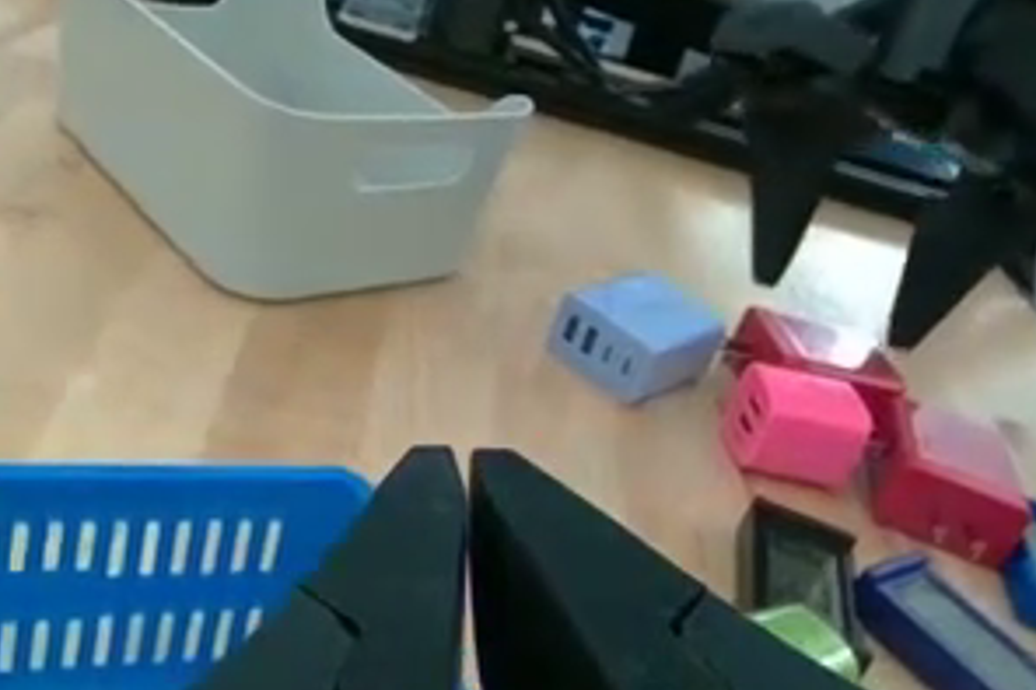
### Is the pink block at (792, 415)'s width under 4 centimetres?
Nope

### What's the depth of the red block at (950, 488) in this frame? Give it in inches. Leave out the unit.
15.7

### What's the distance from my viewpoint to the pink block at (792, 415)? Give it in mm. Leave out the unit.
408

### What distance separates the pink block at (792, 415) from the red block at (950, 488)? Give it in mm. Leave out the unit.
60

